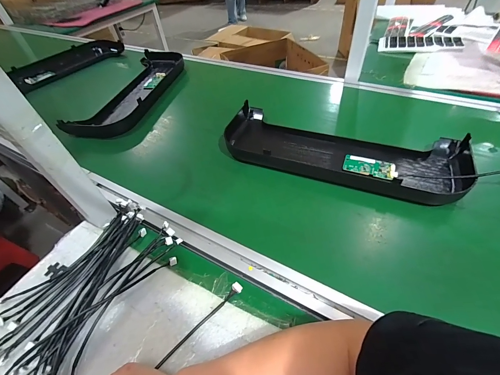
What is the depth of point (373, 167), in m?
0.500
